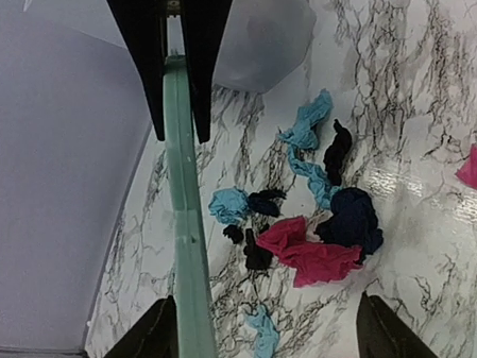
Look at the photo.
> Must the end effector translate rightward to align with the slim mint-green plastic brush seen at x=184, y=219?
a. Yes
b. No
b.
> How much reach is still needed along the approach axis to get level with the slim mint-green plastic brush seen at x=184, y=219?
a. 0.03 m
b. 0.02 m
a.
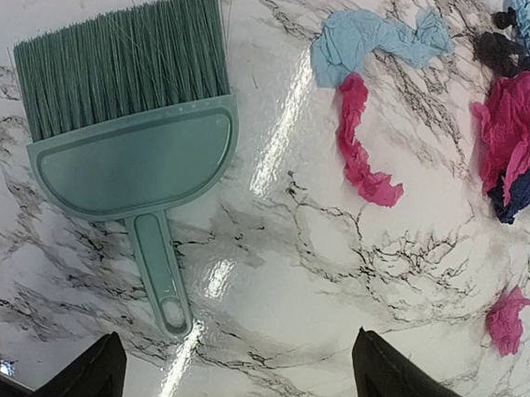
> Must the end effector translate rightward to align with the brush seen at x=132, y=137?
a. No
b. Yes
a.
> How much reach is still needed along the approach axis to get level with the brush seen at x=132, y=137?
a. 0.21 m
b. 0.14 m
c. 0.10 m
c.
